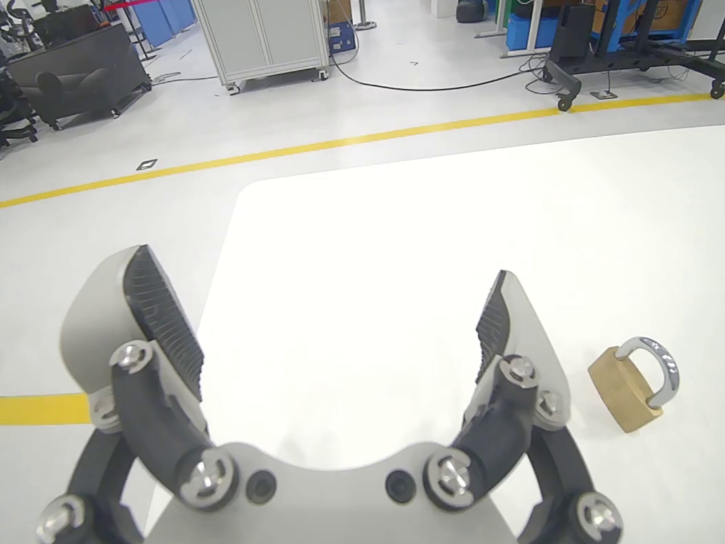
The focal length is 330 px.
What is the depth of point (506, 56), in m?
2.502
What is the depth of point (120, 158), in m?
2.373
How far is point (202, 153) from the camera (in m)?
2.161
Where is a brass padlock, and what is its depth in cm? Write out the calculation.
Location: (630, 388)
Edge pixels: (617, 346), (660, 416)
Apparent size = √((660 − 617)² + (416 − 346)²) = 82 px
Physical size ≈ 4.7 cm
Distance from the camera = focal length × physical size / apparent size = 330 × 4.7 / 82 = 18.9 cm
